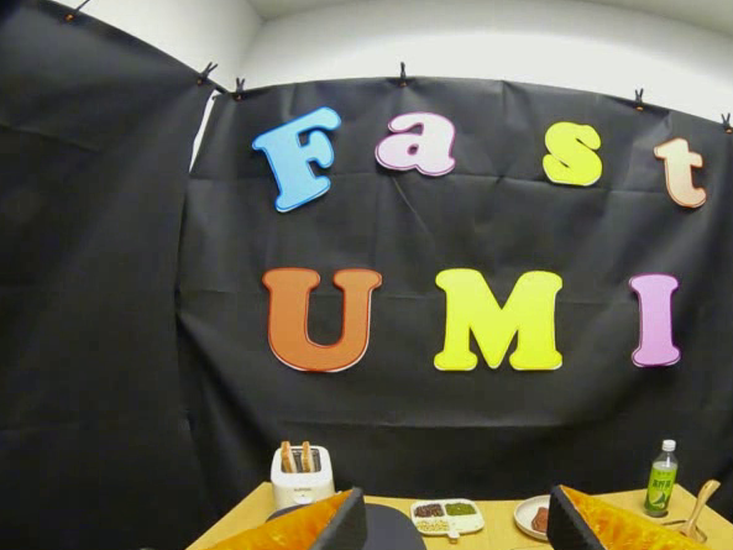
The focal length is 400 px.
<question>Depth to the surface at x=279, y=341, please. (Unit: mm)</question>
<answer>It's 1007 mm away.</answer>
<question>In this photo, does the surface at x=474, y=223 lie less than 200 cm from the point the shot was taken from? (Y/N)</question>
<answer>Y</answer>
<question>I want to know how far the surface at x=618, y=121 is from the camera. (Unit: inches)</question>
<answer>Close to 39.5 in.</answer>
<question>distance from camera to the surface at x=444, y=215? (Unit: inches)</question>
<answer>The surface at x=444, y=215 sits about 40.5 in away.</answer>
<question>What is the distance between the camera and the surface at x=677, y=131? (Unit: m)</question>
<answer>0.935 m, roughly.</answer>
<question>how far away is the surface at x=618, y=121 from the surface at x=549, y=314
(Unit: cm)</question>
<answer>Around 77.9 cm.</answer>
